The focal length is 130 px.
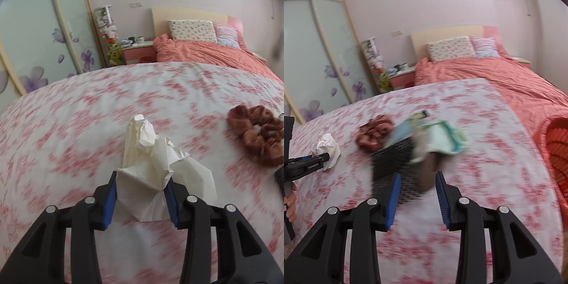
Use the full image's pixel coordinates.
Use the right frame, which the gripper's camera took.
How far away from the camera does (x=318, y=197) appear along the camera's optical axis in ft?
0.58

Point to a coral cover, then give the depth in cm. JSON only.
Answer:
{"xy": [495, 80], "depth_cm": 97.2}

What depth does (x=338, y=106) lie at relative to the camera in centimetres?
127.0

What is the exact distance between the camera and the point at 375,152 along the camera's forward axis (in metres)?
0.23

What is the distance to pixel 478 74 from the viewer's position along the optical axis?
1.10 meters

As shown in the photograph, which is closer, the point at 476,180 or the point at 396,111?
the point at 476,180

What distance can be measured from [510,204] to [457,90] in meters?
0.31

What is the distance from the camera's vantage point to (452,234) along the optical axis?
4.58 inches

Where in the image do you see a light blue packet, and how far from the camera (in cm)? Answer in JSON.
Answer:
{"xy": [403, 130], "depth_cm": 24.0}

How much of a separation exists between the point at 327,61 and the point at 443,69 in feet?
4.52

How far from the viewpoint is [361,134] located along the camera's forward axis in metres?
0.24

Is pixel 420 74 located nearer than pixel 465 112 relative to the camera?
No

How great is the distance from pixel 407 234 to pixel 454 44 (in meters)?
2.13

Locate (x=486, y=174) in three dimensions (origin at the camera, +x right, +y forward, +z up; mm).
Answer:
(78, 159, -42)

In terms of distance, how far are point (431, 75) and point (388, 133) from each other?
4.065 feet

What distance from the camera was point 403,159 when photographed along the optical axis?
0.594 feet

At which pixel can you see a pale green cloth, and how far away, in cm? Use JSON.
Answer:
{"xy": [443, 137], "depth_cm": 18.6}

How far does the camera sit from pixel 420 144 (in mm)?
181

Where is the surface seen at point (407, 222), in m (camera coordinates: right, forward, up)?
(-0.021, 0.136, -0.093)
